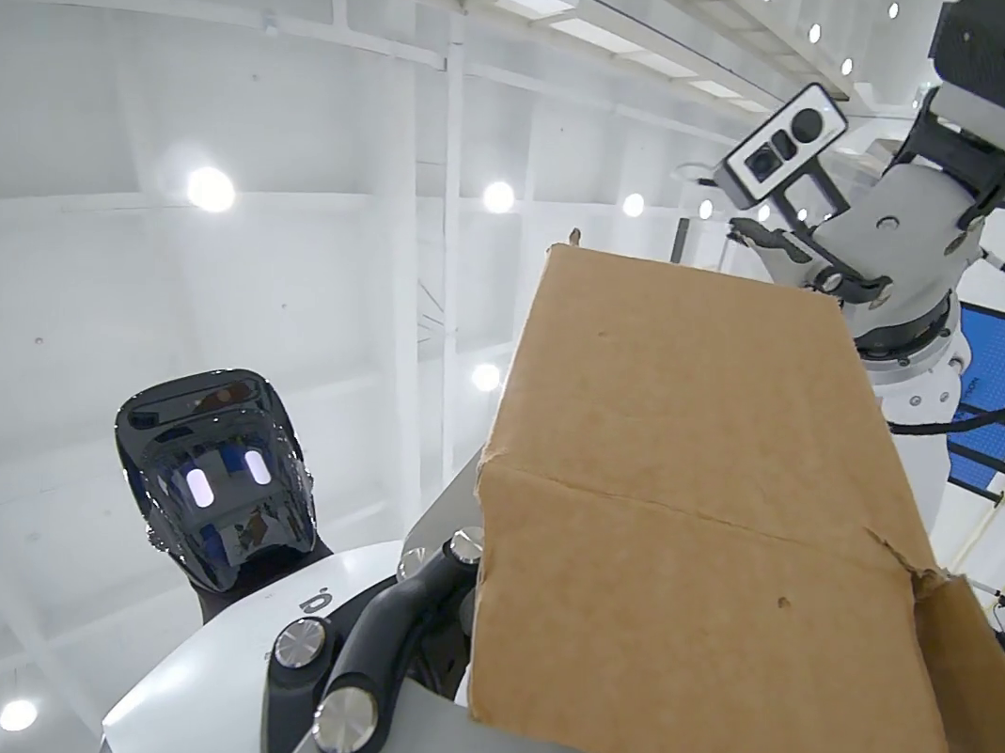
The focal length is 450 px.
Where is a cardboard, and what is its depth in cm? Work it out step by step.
Location: (707, 540)
Edge pixels: (477, 483), (929, 571)
Size in pixels = √((929 − 477)² + (571 − 483)²) = 460 px
True size ≈ 7.1 cm
Distance from the camera = focal length × true size ÷ size in pixels = 450 × 7.1 ÷ 460 = 6.9 cm
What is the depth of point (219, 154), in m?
2.864
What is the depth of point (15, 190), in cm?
237.6
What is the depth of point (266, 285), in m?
3.361
